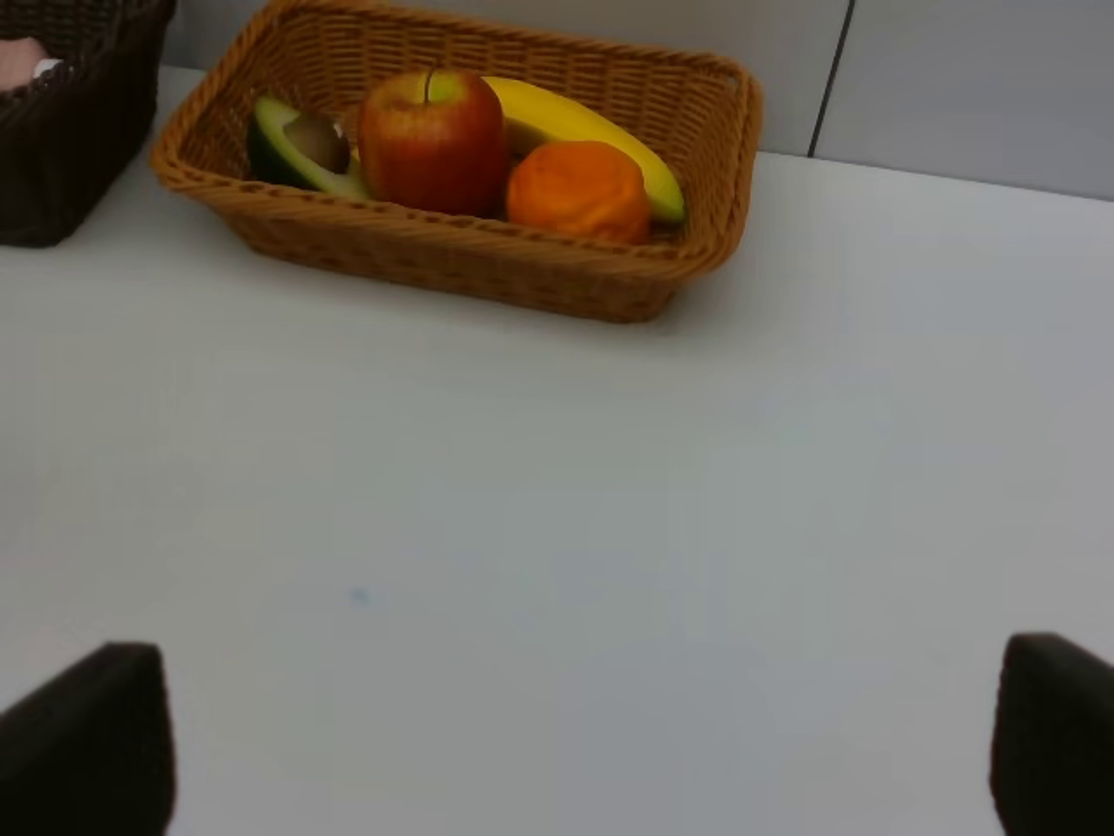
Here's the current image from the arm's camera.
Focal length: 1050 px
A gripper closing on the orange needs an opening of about 7.0 cm.
